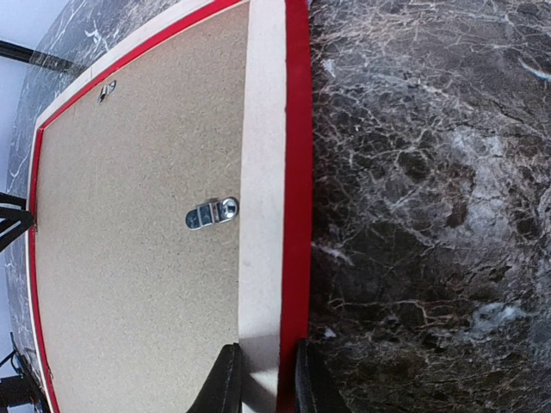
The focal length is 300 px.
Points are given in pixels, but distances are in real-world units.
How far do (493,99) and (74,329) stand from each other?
289 mm

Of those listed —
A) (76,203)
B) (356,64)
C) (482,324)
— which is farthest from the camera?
(76,203)

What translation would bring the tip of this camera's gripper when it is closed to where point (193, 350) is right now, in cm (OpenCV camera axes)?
(-3.3, 1.1, 2.3)

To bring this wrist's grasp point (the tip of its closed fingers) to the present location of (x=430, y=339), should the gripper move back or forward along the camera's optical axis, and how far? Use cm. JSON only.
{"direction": "back", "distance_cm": 1.8}

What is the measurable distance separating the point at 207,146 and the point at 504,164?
0.108m

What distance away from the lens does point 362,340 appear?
3.45 inches

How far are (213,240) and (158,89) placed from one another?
0.285 feet

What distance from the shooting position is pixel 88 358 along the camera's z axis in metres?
0.176

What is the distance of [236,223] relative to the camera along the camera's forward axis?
10.8 cm

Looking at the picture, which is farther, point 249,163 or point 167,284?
point 167,284

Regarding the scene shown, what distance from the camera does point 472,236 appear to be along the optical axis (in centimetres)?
7.2

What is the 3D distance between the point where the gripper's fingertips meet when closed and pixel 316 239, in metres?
0.044

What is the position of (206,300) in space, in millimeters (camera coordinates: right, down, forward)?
(-25, 38, 113)

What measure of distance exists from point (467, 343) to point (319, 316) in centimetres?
5.1

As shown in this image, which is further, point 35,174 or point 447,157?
point 35,174

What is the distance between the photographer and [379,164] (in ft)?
0.291

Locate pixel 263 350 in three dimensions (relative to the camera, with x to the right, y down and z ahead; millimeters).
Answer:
(-1, 45, 85)

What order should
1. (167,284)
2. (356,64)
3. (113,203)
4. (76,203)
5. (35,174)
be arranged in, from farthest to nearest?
(35,174), (76,203), (113,203), (167,284), (356,64)

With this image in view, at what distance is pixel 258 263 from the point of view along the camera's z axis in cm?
8.8

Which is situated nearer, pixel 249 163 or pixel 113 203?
pixel 249 163

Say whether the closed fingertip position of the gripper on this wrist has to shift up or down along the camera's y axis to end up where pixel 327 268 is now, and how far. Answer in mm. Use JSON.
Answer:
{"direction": "up", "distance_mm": 31}

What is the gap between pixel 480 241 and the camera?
0.231 ft

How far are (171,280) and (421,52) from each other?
13.5 centimetres

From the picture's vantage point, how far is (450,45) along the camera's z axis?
75 mm

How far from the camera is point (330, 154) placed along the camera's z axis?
3.85 inches

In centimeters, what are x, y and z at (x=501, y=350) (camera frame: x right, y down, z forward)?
(7.1, 4.4, 6.3)

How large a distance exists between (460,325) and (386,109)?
0.072 metres
